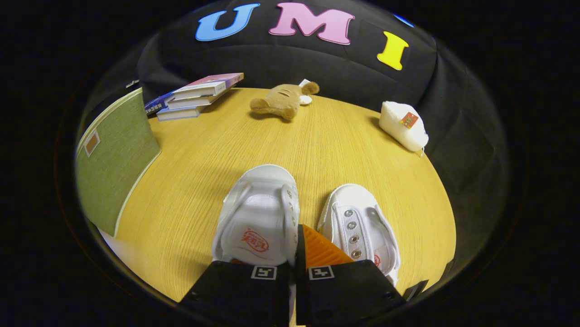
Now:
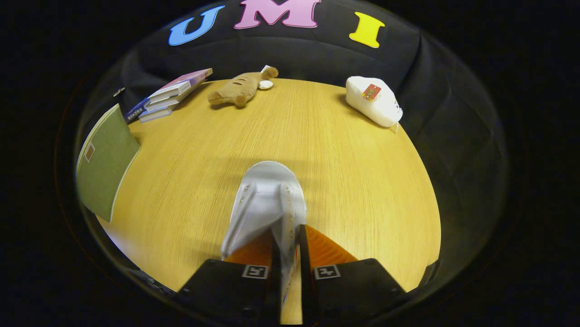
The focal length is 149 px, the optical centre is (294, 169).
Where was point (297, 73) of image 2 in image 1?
[329, 91]
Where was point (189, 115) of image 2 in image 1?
[223, 120]
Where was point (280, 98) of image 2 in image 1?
[320, 116]
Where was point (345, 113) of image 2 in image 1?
[380, 137]
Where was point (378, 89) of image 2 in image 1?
[415, 117]
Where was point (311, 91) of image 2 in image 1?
[346, 111]
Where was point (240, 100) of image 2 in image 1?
[288, 113]
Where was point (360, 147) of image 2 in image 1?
[400, 171]
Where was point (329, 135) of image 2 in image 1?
[376, 158]
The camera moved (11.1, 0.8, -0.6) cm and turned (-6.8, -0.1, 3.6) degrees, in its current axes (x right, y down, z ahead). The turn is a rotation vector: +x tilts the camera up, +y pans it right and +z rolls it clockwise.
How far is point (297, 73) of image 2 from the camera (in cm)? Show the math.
Same point in image 1: (329, 91)
Lens distortion: too large to triangulate
Estimated depth ≈ 53.3 cm
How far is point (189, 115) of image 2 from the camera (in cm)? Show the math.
Same point in image 1: (223, 120)
Lens distortion: too large to triangulate
Estimated depth ≈ 32.1 cm
